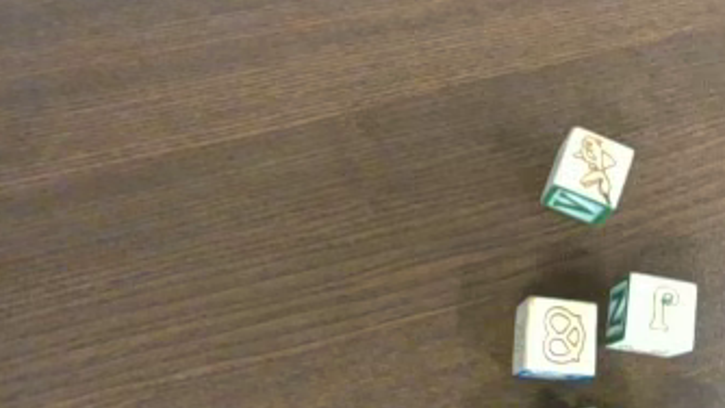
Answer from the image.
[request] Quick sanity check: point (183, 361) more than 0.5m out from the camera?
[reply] no
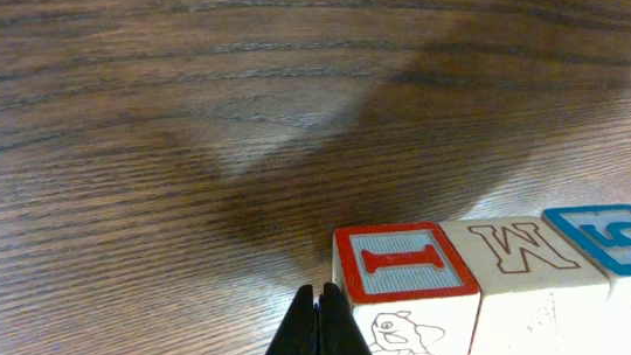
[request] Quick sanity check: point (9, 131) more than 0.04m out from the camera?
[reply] yes
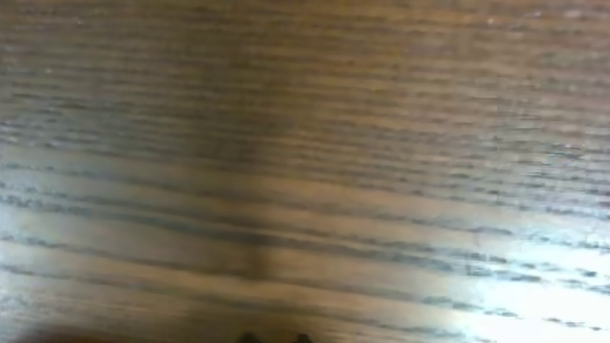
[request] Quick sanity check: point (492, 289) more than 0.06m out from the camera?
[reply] yes
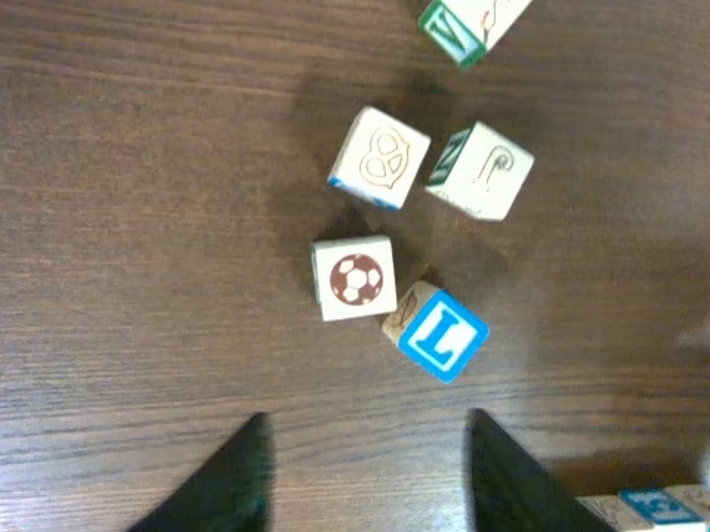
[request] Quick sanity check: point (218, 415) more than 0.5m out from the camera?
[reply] no
